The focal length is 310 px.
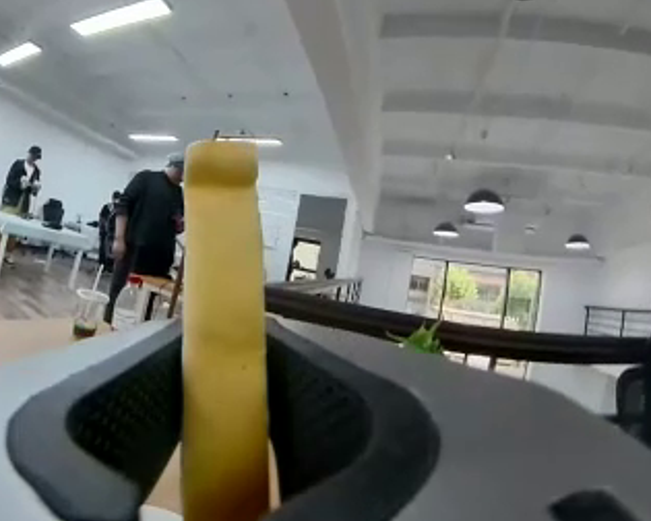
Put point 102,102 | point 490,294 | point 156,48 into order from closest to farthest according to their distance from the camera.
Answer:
point 156,48
point 102,102
point 490,294

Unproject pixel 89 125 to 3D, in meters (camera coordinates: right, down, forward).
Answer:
(-4.626, -2.540, 4.627)

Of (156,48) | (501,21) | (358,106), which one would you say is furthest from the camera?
(156,48)

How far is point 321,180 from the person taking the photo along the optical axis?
246.29 inches

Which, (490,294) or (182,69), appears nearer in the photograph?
(182,69)

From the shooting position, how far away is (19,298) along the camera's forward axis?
97.07 inches

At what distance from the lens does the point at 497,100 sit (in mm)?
4352

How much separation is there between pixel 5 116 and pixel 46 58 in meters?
1.382

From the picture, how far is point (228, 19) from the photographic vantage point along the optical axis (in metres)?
2.916

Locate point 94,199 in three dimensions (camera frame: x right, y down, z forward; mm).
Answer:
(-5136, -1142, 5691)

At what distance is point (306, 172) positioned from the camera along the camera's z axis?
20.589ft

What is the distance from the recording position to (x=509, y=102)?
4.327 m

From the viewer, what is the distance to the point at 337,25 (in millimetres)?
1216

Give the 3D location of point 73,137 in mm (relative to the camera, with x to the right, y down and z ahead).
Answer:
(-5189, -2361, 4753)

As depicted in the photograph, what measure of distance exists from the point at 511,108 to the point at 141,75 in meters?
6.179

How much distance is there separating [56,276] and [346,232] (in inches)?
204.44

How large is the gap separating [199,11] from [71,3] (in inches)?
72.98

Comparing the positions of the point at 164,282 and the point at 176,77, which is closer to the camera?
the point at 164,282

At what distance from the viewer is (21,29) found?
2.428m

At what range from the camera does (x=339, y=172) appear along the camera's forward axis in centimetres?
623.0

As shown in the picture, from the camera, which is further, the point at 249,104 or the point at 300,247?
the point at 300,247

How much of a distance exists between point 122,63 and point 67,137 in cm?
234.8

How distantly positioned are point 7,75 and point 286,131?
18.364 ft
